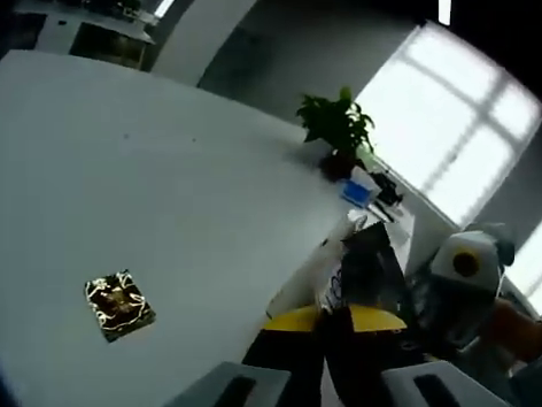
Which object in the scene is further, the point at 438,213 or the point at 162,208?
the point at 438,213

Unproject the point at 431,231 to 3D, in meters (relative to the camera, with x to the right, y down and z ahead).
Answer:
(1.533, 0.282, 1.980)

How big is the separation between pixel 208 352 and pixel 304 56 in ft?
9.726

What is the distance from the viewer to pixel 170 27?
1885 mm

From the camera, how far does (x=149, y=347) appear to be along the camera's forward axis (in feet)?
0.589

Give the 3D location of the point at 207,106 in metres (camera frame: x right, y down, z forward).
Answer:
(-0.270, -0.379, 0.901)

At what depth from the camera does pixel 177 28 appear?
1881 millimetres

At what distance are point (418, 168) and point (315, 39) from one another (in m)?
1.915

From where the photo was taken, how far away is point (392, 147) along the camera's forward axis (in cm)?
217.9

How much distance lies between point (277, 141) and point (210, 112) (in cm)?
33.4

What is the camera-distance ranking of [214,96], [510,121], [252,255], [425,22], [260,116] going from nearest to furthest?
[252,255], [214,96], [260,116], [510,121], [425,22]

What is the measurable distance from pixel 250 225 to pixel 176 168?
0.184 metres

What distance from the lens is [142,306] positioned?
0.692 feet

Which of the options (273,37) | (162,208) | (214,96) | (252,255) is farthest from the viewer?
(273,37)

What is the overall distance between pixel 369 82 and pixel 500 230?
2537 millimetres

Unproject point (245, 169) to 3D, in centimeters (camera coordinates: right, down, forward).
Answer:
(-6.8, -8.6, 62.4)

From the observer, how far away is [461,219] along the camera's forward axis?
1.853 metres

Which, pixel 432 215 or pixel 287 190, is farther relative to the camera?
pixel 432 215

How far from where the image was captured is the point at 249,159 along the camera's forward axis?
0.700m

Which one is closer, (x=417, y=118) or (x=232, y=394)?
(x=232, y=394)

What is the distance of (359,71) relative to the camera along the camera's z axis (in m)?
2.215

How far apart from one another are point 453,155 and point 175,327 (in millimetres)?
2542

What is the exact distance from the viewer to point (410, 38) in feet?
6.186
